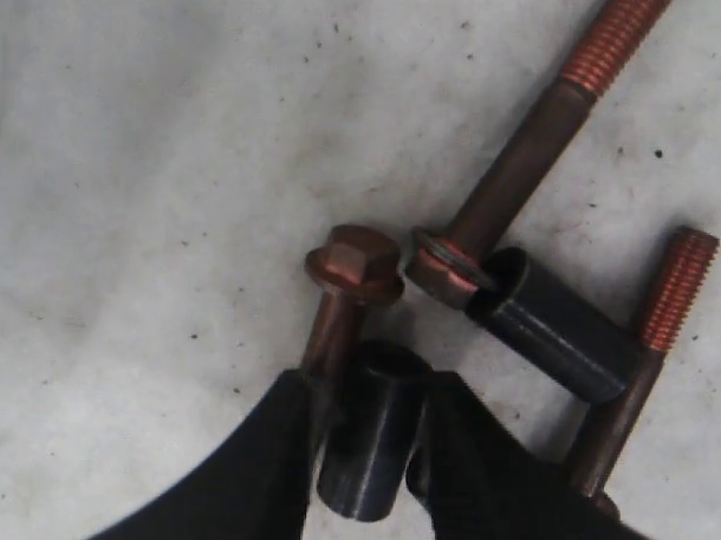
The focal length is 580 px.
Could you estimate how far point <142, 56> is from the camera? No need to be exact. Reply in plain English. About 106 mm from the camera.
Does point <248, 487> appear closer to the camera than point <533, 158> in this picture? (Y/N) Y
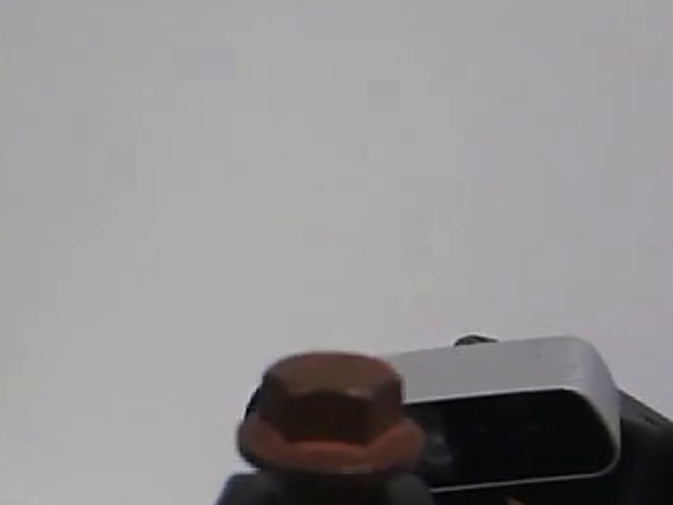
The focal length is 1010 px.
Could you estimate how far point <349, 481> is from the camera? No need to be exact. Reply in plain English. About 101 mm from the camera.
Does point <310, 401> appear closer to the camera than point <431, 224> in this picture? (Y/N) Y
